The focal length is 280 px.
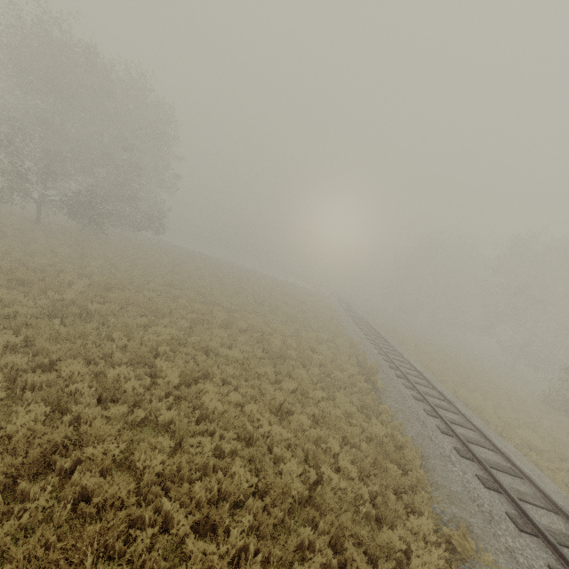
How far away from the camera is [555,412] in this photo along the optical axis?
19.9m

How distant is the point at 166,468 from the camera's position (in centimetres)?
530

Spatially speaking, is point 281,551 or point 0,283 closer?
point 281,551

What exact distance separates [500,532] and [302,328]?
45.9ft

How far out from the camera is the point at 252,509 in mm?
5250

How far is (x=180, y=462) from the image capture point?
224 inches

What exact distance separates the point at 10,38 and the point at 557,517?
34685mm

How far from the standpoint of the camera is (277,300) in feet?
91.7

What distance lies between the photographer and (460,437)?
9766 mm

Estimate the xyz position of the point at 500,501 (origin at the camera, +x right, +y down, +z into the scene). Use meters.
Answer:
(5.52, 5.57, 7.29)

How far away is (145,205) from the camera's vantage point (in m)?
32.8

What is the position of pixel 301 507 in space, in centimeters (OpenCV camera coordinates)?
(36, 464, 593)

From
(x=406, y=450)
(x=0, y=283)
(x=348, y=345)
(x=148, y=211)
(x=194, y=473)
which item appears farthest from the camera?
(x=148, y=211)

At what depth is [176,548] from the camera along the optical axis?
4457 millimetres

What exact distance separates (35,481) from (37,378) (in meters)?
2.62

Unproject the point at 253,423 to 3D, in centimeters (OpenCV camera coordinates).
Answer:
(-83, 377, 770)

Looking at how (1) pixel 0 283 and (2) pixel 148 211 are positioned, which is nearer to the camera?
(1) pixel 0 283

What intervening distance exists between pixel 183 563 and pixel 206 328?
9371 millimetres

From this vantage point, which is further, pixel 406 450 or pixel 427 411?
pixel 427 411

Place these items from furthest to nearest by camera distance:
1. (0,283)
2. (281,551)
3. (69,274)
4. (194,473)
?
(69,274)
(0,283)
(194,473)
(281,551)

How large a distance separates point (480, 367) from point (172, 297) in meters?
28.4

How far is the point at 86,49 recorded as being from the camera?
2086 cm

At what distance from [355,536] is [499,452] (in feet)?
25.2
